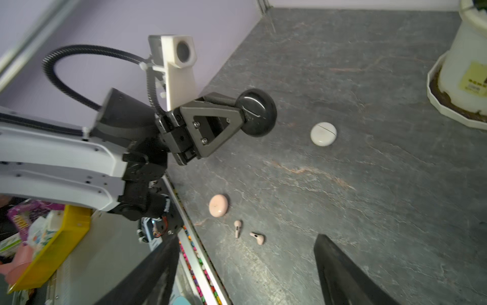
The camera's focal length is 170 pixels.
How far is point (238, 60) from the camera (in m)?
0.637
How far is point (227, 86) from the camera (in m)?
0.604
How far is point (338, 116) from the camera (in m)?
0.372
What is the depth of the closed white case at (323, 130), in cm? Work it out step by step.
True size: about 5.1 cm
Edges: (323, 121), (323, 146)
Apparent size = 146 - 121 = 25 px
Distance = focal length * true size / apparent size = 170 * 5.1 / 25 = 34.7 cm
